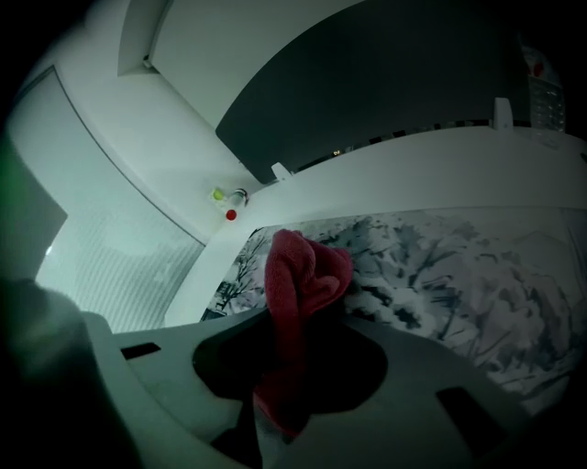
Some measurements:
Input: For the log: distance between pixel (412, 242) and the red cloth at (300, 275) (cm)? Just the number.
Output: 9.8
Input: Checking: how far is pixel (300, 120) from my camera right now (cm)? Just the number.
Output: 24.4
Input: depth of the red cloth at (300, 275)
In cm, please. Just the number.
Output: 9.6
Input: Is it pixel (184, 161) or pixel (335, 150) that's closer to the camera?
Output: pixel (335, 150)
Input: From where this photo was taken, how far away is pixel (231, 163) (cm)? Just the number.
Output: 61.8
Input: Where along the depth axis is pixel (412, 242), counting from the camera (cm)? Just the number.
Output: 9.6
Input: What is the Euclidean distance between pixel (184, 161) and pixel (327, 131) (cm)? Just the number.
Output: 58.6
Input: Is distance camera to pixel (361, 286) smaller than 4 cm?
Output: No.
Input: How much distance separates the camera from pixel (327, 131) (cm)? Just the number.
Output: 24.5
